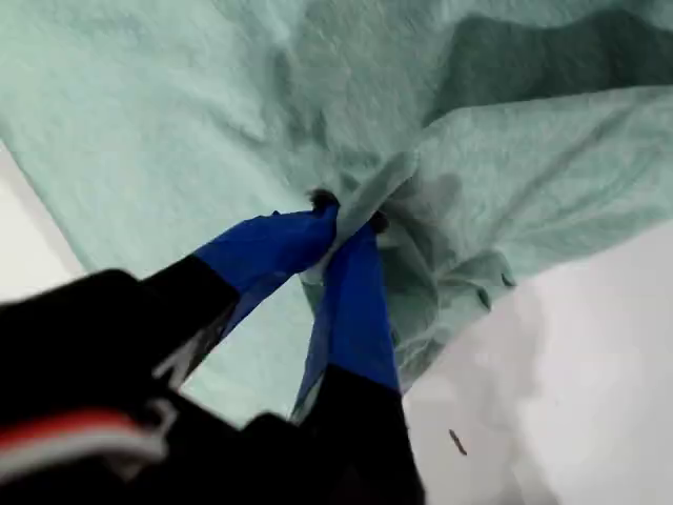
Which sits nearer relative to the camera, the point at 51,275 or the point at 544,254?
the point at 544,254

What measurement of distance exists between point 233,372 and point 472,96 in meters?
0.216

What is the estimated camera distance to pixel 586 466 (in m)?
0.257

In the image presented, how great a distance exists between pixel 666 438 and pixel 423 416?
11.1cm

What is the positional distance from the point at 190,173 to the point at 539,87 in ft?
0.541

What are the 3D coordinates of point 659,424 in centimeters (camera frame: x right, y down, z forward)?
(14.4, 7.6, 23.0)

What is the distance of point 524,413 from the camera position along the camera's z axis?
9.99 inches

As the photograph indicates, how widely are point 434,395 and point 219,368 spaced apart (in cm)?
13.5

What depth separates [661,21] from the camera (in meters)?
0.168

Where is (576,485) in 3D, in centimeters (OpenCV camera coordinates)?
(12.4, 11.9, 26.6)

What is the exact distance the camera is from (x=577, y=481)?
0.264 metres

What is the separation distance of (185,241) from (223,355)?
0.077 m

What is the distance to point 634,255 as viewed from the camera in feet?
0.640

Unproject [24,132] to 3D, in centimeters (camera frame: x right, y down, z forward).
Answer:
(-16.7, -6.5, 28.2)

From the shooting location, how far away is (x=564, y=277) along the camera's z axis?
210mm

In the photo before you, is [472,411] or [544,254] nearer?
[544,254]

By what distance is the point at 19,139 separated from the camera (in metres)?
0.286

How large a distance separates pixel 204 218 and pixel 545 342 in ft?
0.575

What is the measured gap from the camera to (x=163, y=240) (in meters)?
0.285

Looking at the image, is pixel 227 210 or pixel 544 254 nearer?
pixel 544 254

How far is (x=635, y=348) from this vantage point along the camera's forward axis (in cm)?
21.5
